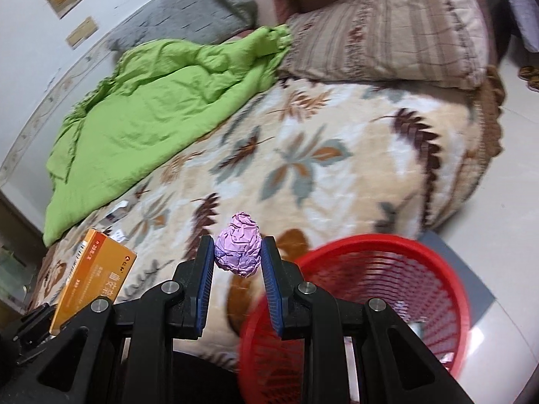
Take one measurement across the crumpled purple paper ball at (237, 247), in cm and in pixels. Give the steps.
Physical size ≈ 3.6 cm
Endpoints: (236, 274), (239, 211)
Apparent size = √((239 − 236)² + (274 − 211)²) = 63 px
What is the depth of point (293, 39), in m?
0.62
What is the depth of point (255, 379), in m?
0.16
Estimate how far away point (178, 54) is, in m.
0.77
